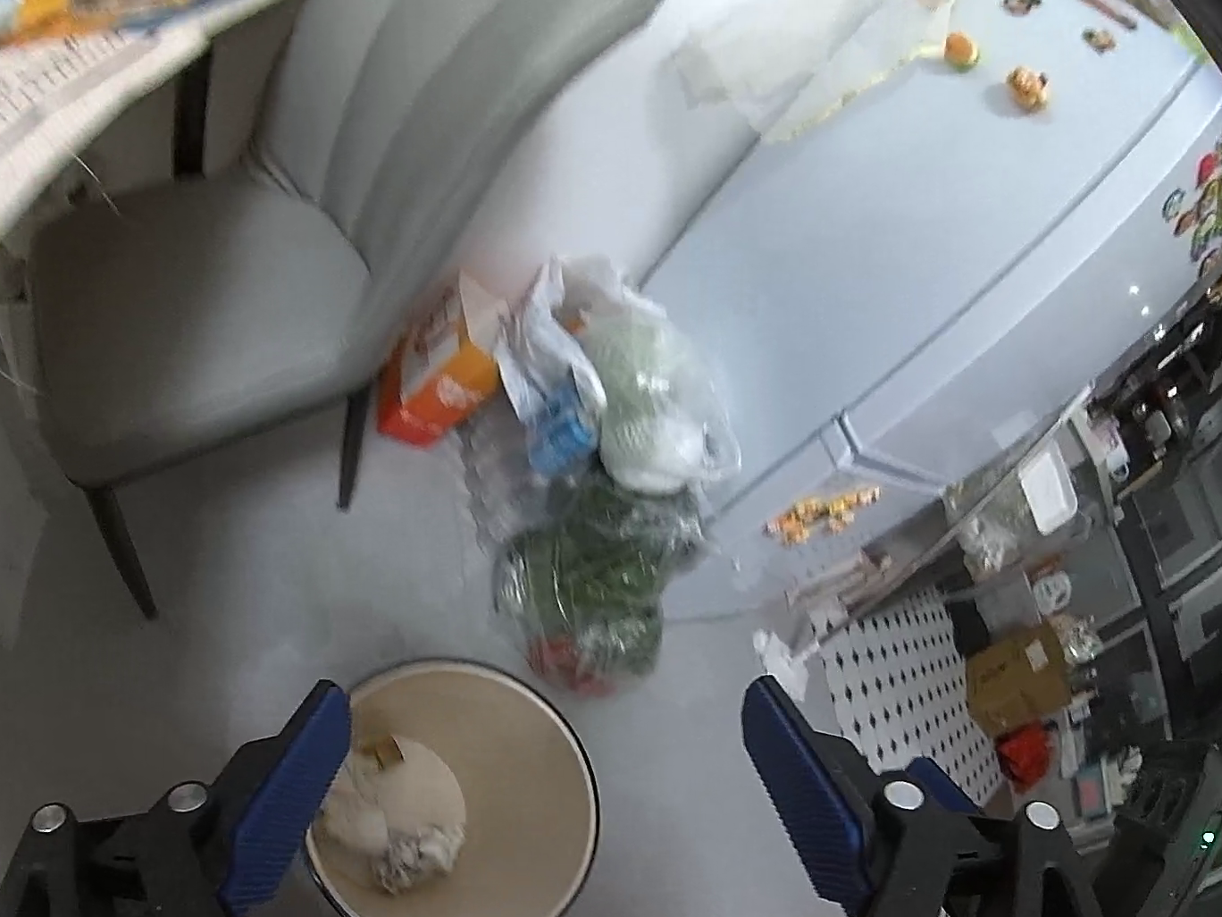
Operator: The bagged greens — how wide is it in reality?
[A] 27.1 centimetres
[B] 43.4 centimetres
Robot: [A]
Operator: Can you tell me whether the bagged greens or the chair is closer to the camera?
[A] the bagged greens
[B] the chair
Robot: [B]
